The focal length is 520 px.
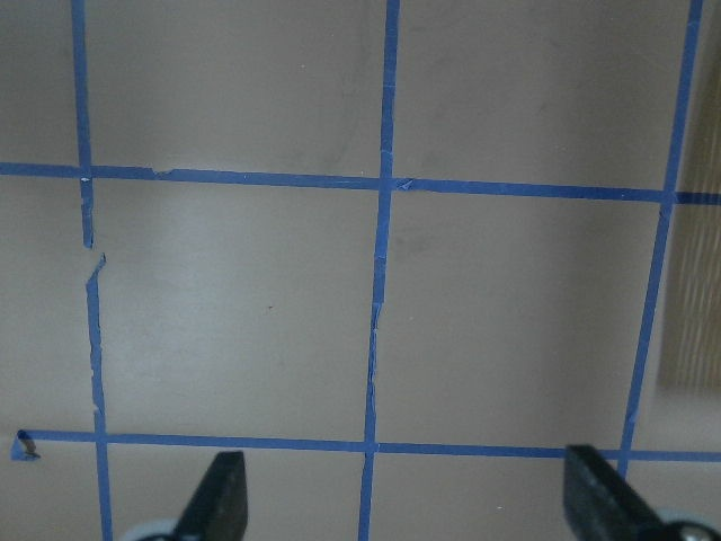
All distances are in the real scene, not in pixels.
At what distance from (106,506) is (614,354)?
490mm

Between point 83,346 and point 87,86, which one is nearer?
point 87,86

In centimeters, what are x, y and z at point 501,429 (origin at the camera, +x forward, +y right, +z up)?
(48.1, 12.8, -14.6)

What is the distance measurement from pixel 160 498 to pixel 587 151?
491 millimetres

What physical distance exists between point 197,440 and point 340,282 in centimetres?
19.8

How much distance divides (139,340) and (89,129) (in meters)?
0.18

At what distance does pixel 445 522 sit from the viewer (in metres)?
0.50

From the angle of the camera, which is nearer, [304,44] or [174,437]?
[304,44]

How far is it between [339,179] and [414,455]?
0.26 m

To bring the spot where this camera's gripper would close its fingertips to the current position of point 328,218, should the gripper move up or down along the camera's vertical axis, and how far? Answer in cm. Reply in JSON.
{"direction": "up", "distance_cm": 10.1}

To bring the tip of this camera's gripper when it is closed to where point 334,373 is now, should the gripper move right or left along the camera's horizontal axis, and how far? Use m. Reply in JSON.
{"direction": "left", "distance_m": 0.037}

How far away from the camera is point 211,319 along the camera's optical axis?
455mm

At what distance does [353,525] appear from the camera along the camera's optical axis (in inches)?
19.70

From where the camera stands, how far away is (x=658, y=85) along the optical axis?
0.42m

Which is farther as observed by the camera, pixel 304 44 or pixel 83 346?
pixel 83 346

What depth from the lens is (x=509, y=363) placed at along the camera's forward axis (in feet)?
1.53

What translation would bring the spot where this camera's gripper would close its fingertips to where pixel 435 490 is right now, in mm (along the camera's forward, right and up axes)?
(333, 57, -150)

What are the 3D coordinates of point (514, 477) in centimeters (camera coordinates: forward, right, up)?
(49.2, 14.2, -19.4)

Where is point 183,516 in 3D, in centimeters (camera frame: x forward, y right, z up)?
(11.3, -3.9, -5.3)

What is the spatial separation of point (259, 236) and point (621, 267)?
0.31 meters

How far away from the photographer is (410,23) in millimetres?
407

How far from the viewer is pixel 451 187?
434mm

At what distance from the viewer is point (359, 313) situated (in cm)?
45.6

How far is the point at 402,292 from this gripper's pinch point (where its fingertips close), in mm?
296

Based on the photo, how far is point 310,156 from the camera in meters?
0.43
